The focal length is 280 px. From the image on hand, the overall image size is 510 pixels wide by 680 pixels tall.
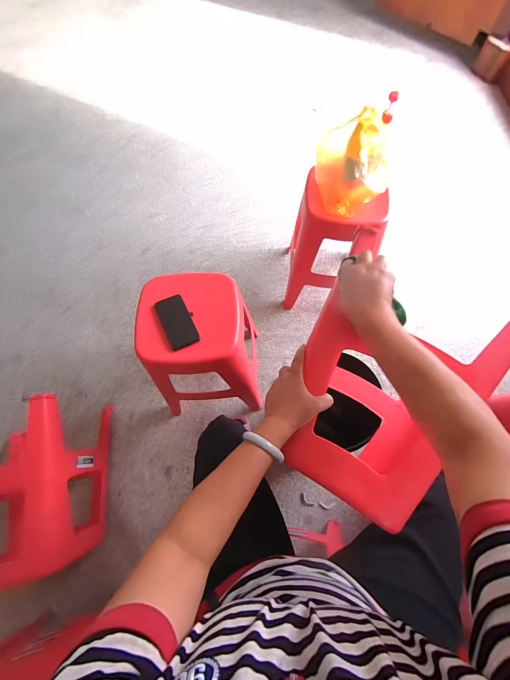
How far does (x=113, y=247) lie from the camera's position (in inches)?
58.27

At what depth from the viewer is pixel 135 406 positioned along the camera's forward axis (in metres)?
1.163

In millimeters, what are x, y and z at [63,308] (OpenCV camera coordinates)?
(-856, -129, 1306)

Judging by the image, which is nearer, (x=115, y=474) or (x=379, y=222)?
(x=379, y=222)

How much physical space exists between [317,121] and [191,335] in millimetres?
1850

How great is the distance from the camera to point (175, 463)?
3.412ft

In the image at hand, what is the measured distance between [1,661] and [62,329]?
42.62 inches

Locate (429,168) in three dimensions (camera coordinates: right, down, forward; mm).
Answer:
(1272, -1226, 2037)

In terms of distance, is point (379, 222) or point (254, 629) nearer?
point (254, 629)

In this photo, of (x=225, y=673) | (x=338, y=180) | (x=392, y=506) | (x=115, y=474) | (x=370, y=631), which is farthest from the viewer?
(x=115, y=474)

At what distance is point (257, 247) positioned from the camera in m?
1.463

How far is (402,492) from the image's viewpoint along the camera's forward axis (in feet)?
1.338

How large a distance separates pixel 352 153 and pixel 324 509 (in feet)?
3.769

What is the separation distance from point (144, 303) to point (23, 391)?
36.31 inches

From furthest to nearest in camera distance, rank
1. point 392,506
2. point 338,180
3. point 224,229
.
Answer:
point 224,229 > point 338,180 > point 392,506

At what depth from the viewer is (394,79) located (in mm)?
1997

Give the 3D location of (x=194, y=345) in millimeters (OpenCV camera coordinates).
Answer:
(-159, 21, 742)

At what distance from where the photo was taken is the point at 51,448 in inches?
31.87

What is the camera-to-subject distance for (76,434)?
3.713 ft

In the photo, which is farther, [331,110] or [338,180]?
[331,110]

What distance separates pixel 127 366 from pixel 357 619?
1.194 meters

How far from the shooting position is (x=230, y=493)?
35.8cm

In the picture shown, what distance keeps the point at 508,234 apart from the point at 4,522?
9.333 feet
